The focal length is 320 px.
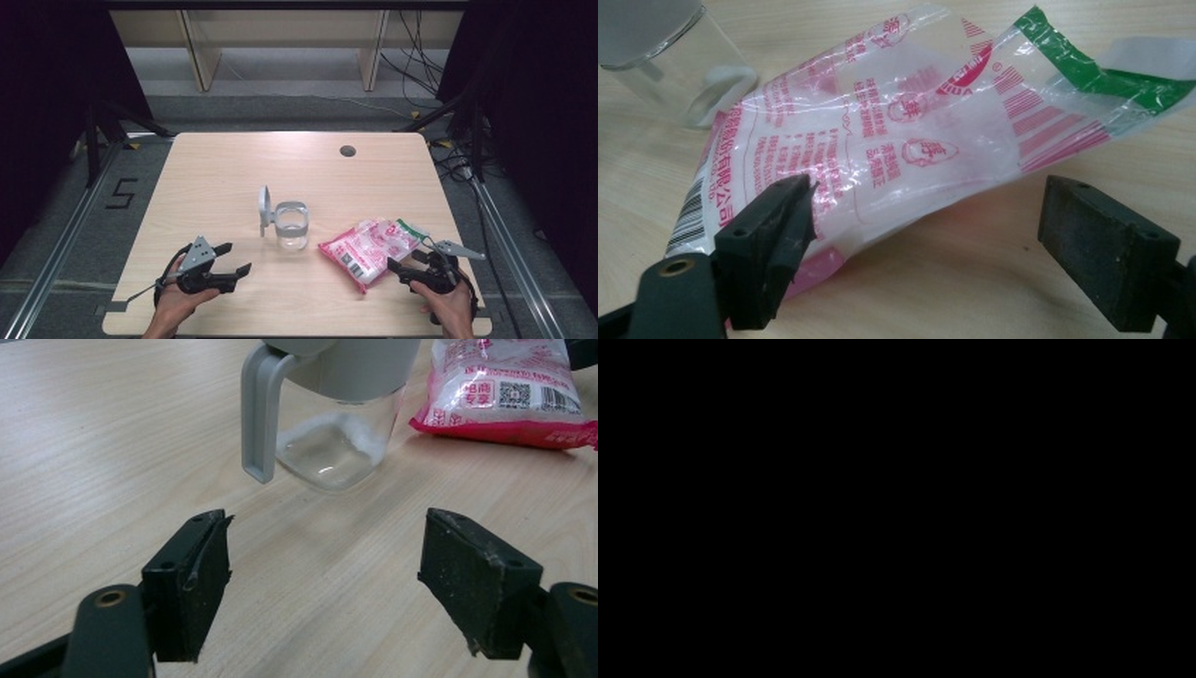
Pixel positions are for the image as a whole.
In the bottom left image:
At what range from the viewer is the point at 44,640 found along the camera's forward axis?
0.14 meters

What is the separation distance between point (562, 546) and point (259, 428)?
0.20m

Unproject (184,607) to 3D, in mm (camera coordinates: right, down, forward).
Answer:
(-24, 21, 66)

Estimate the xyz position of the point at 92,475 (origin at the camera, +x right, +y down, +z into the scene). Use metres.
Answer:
(-0.141, -0.023, 0.215)

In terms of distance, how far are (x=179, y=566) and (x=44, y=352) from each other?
41.5 centimetres

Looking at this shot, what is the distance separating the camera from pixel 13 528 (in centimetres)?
18.2

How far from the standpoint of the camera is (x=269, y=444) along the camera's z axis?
0.550 feet

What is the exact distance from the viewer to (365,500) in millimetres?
214

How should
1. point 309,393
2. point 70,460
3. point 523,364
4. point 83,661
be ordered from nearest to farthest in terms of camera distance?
point 83,661, point 309,393, point 70,460, point 523,364

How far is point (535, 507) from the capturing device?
0.724ft

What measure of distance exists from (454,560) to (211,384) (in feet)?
0.98

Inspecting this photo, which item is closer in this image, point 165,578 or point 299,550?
point 165,578

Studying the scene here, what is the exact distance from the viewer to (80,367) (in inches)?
12.74

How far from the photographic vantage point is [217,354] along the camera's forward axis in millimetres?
365

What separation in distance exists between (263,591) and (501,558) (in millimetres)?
120

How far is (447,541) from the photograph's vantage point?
0.275ft

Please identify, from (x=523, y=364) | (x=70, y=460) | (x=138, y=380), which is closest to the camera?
(x=70, y=460)

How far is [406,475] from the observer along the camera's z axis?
0.23 metres

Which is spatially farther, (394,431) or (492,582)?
(394,431)

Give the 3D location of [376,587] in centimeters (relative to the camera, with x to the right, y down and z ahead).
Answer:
(4.2, 4.2, 17.1)

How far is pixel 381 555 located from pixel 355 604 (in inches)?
1.44

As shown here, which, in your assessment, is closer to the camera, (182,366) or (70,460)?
(70,460)

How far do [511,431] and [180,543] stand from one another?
272mm
